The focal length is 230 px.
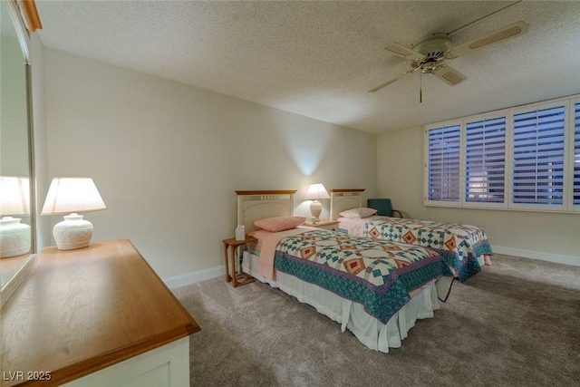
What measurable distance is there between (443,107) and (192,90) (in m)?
3.84

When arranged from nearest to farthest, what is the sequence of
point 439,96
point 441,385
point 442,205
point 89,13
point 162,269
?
point 441,385, point 89,13, point 162,269, point 439,96, point 442,205

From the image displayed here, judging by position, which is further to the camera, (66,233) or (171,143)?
(171,143)

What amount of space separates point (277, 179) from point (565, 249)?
14.8 ft

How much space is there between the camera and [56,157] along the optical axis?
210 cm

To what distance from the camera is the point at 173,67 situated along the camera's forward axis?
2428 millimetres

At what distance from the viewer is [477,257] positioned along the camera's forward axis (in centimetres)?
309

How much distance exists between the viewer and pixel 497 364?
1.55 metres

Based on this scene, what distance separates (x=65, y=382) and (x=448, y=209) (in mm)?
5468

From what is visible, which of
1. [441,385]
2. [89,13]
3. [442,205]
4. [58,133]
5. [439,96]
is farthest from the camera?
[442,205]

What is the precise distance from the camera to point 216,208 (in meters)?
3.07

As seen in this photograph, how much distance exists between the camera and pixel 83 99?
7.30ft

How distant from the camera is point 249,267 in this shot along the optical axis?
307 centimetres

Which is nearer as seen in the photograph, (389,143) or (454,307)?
(454,307)

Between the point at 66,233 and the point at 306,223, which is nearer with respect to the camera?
the point at 66,233

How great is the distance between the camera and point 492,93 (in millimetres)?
3199

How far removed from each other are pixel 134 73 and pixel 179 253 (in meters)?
2.09

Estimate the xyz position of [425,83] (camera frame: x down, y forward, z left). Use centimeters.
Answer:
(-137, 285, -170)

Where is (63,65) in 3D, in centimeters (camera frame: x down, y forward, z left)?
(-120, 214, 212)

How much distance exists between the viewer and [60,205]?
1.50 metres

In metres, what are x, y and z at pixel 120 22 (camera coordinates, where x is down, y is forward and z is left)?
(-1.33, 1.77, 1.31)

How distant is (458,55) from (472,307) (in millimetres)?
2358

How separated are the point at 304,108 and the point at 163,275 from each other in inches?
121
